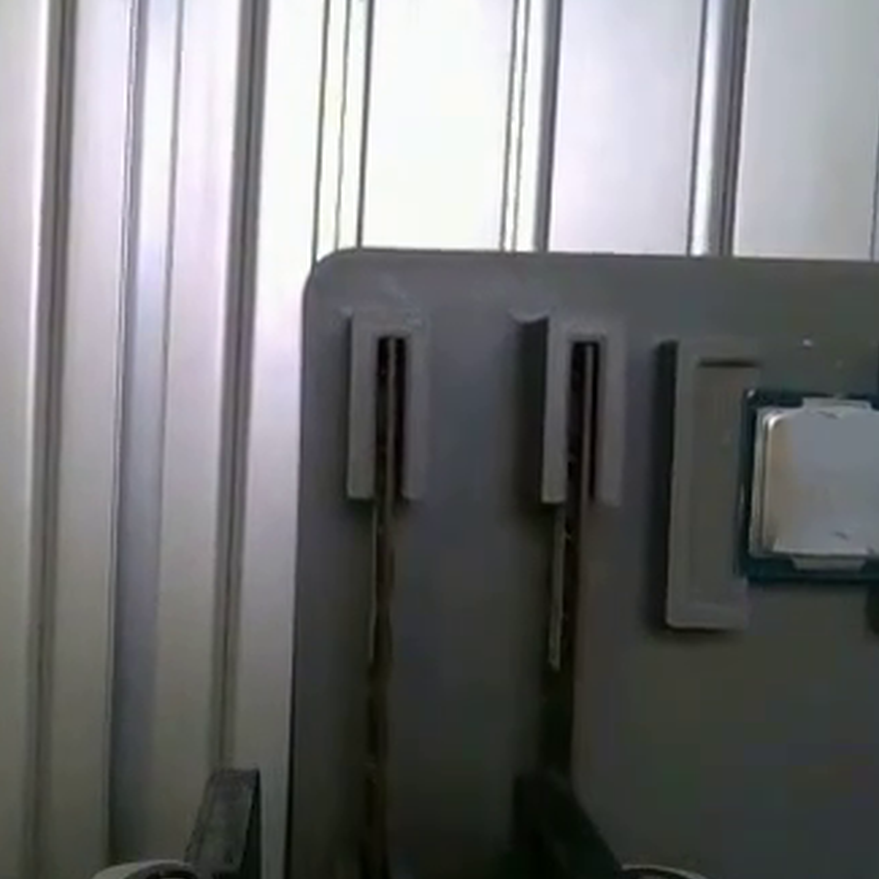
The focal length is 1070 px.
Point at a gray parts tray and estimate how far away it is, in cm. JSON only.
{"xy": [542, 455], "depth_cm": 20.9}
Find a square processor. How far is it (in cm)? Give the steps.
Position in the image: (831, 461)
Endpoints: (831, 579), (835, 395)
Apparent size = sqrt((835 - 831)**2 + (579 - 395)**2) = 184 px
Actual size ~ 3.6 cm
Depth = focal length * actual size / apparent size = 1070 * 3.6 / 184 = 20.9 cm
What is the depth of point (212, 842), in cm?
12.6
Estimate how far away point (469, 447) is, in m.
0.217
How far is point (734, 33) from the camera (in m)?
0.218
